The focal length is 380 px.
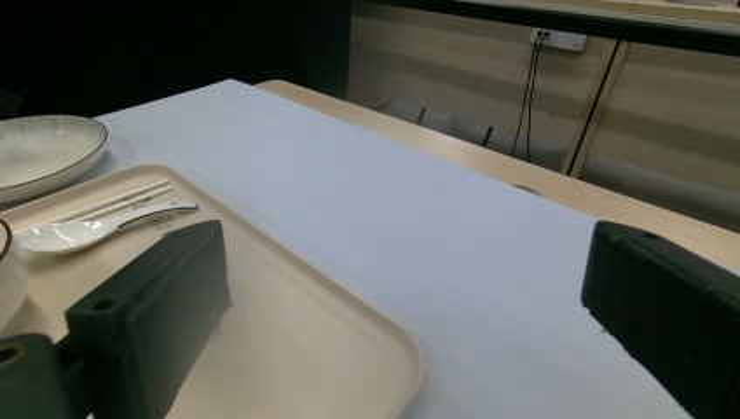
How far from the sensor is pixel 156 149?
470 millimetres

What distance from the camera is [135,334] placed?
0.191 feet

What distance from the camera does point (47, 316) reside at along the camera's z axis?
0.859 feet

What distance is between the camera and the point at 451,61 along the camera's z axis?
155.4 centimetres

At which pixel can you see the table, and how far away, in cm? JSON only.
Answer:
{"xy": [402, 254], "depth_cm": 32.8}

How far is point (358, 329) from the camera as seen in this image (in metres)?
0.26

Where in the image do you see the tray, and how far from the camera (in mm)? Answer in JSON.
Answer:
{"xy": [332, 322], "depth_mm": 265}

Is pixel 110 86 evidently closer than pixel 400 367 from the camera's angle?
No

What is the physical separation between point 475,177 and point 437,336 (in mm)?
225

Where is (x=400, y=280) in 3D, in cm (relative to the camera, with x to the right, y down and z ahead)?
(2.5, 5.7, 30.3)

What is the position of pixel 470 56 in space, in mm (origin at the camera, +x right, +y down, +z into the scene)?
(398, -601, 1494)

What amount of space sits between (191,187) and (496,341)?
31.6 cm

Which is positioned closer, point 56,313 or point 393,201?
point 56,313

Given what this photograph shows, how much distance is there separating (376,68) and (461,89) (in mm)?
441

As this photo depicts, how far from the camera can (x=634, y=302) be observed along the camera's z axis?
3.03 inches

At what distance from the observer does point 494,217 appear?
1.223 ft

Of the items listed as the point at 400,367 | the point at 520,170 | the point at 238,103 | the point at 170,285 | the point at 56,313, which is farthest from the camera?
the point at 238,103

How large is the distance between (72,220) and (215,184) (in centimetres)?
13.0

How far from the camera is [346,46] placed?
4.721 ft
